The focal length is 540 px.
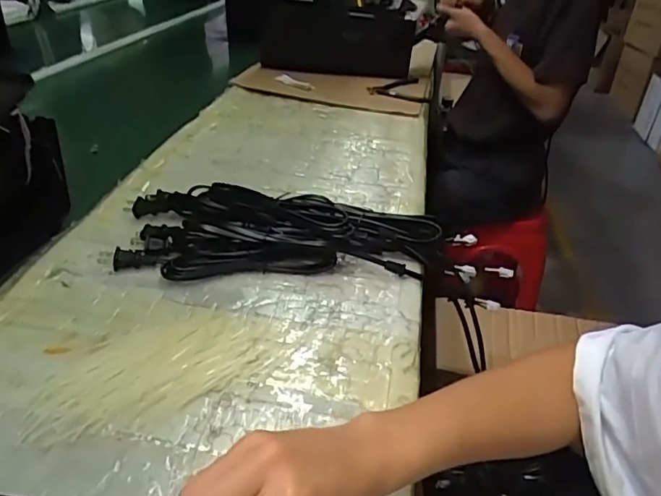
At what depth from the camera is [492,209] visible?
1407 millimetres

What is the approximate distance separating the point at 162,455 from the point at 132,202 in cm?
37.0

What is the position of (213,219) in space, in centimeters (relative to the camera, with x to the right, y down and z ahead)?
(-13.8, -3.4, 64.5)

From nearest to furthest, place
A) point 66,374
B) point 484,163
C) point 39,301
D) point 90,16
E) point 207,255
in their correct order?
point 66,374, point 39,301, point 207,255, point 484,163, point 90,16

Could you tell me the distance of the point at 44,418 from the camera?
1.364ft

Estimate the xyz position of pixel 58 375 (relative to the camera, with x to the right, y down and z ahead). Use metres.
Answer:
(-0.225, 0.105, 0.450)

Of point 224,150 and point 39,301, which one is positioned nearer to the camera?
point 39,301

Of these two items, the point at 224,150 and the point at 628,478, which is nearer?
the point at 628,478

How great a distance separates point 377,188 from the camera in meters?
0.811

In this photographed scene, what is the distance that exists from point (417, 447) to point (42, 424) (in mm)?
283

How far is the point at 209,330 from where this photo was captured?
1.657 ft

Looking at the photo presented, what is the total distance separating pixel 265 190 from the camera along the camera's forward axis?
0.785 m

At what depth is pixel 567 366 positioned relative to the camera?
40.8cm

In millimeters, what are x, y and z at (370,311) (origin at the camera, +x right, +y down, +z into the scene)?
(41, 66, 563)

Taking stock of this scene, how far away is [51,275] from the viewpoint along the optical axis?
1.859 feet

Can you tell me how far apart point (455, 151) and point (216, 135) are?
26.91 inches

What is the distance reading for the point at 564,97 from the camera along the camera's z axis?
1158 mm

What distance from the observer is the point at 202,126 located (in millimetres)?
961

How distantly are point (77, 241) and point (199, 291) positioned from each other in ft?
0.565

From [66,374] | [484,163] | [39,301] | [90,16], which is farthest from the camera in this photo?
[90,16]

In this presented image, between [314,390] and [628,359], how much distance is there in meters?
0.240

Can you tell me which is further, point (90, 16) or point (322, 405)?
point (90, 16)

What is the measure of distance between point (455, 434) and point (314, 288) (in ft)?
0.882
